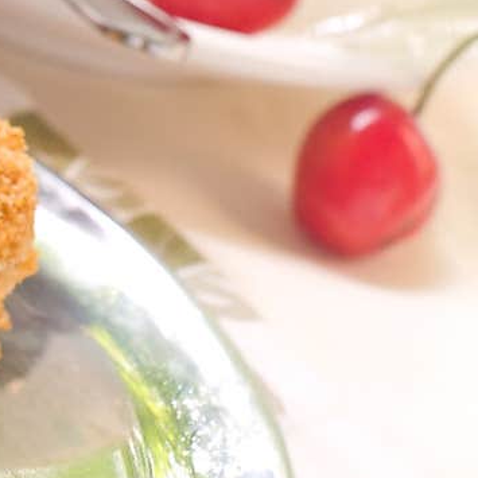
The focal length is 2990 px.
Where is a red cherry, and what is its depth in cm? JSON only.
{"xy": [364, 177], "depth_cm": 39.2}
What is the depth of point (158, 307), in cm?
35.8
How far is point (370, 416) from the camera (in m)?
0.37
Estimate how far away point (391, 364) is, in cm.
38.0
